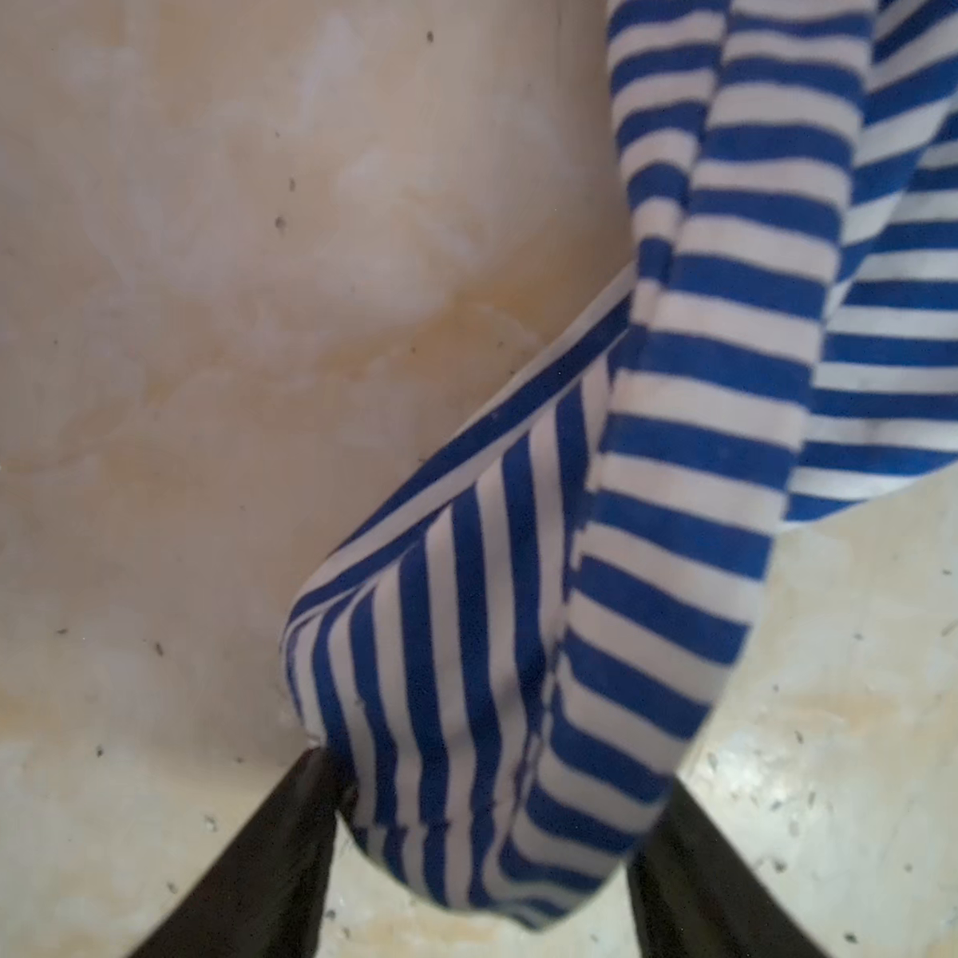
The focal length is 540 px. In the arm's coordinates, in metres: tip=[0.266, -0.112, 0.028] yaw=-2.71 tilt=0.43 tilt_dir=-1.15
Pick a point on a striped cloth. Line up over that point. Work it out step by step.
Striped cloth: pixel (932, 188)
Where the gripper would land: (469, 724)
Offset right in the picture ≈ 0.076 m
Offset up in the picture ≈ 0.096 m
Picture right, in the arm's axes = (cos(yaw), sin(yaw)) = (cos(-2.71), sin(-2.71)) = (-0.908, -0.418)
Picture up, in the arm's axes = (-sin(yaw), cos(yaw)) = (0.418, -0.908)
Move = offset right × picture right + offset up × picture up = 0.076 × (-0.908, -0.418) + 0.096 × (0.418, -0.908) = (-0.029, -0.119) m
New position = tip + move = (0.266, -0.112) + (-0.029, -0.119) = (0.237, -0.231) m
Distance to move = √((-0.029)² + (-0.119)²) = 0.122 m
Lined up before the move (within 0.02 m)? 0.122 ≥ 0.02, so no
